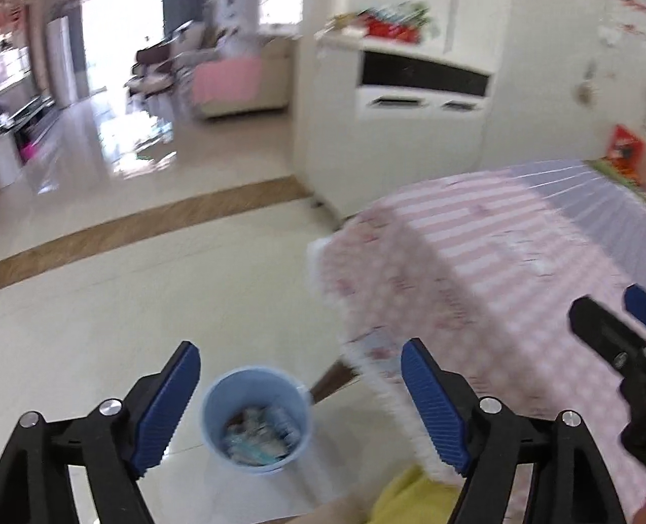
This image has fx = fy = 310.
What's the z-distance of pixel (x=526, y=168) from the camera? Round it. -> Approximately 20 inches.
I want to know how far pixel (x=252, y=381) is from the camera. Round it. -> Approximately 26 inches.
Pixel (x=287, y=106) or pixel (x=446, y=249), which one's closer? -> Pixel (x=446, y=249).
i need the depth for pixel (x=183, y=168)
Round it. -> Approximately 70 inches.
